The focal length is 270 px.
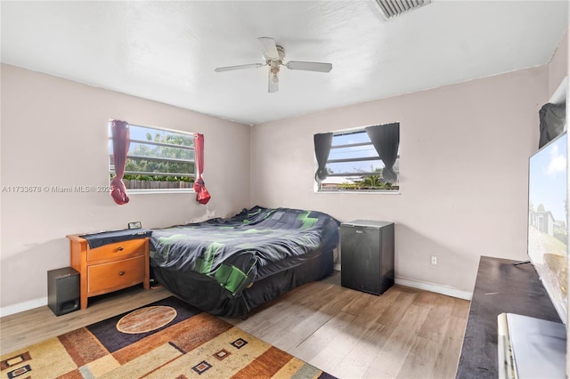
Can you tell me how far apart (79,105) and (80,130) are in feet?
0.91

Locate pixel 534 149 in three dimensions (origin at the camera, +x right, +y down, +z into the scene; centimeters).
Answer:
(244, -39, 259)

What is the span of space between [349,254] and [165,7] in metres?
2.97

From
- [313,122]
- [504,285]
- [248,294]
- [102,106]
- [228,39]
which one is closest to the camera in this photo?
[504,285]

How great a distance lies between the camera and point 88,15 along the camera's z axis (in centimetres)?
184

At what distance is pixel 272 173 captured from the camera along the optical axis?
4770mm

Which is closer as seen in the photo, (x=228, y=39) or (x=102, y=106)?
(x=228, y=39)

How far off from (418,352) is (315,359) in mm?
783

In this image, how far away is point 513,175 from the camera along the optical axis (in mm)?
2695

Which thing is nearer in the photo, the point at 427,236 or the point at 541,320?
the point at 541,320

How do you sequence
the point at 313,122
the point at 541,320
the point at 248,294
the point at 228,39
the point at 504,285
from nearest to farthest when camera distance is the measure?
the point at 541,320
the point at 504,285
the point at 228,39
the point at 248,294
the point at 313,122

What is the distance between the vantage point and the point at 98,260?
277 cm

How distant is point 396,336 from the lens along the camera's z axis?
221 centimetres

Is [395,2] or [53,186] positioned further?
[53,186]

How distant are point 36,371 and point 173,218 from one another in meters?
2.26

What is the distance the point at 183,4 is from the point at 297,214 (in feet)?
9.80

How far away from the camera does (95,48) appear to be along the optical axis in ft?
7.41

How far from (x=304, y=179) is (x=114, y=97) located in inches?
111

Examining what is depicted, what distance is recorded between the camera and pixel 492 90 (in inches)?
110

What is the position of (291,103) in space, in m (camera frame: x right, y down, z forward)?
(0.09, -1.22, 3.77)

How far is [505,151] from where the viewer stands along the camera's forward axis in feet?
8.98

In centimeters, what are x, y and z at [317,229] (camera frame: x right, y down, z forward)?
(44, 55, 362)

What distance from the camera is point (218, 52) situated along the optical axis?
2.32 m
